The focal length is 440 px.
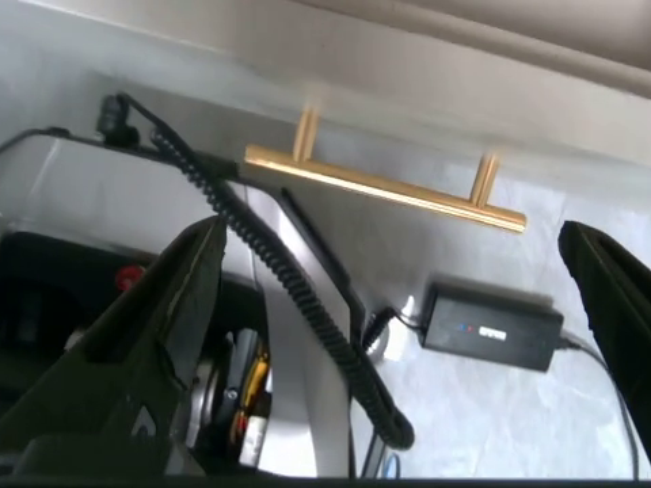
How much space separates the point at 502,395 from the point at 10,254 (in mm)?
699

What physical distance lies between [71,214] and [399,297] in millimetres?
451

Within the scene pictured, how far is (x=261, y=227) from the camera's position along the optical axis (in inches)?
16.24

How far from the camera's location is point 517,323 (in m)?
0.646

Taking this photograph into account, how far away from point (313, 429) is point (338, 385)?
0.052 meters

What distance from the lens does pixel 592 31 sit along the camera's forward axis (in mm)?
266

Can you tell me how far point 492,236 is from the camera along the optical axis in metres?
0.658

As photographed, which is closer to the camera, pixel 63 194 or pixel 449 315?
pixel 63 194

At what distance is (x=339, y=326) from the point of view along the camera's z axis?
0.448m

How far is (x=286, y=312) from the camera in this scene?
43.4cm

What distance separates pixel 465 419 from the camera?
2.420ft

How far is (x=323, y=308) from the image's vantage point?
428 mm

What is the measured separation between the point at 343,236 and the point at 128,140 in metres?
0.331

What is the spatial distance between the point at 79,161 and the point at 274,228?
0.185 meters

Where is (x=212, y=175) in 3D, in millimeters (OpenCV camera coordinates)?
(-100, -61, 404)

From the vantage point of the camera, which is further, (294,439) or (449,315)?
(449,315)

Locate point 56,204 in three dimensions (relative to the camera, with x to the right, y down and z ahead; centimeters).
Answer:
(-24.8, -3.7, 43.0)

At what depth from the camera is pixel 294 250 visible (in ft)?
1.390

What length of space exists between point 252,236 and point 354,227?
0.286 meters

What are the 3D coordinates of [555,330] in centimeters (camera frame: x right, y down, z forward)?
(35.0, 13.2, 64.4)

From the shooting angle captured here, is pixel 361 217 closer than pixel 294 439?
No
